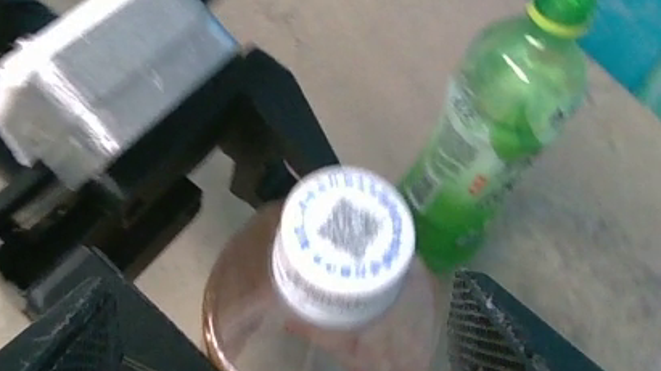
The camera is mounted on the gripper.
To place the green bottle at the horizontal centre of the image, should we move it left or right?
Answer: left
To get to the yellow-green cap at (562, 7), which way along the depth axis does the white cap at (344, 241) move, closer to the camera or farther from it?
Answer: farther
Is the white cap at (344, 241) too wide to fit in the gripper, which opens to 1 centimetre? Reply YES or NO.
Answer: YES.
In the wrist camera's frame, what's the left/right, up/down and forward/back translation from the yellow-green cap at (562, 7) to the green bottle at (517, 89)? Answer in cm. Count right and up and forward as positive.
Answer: (-1.5, -3.9, +1.8)
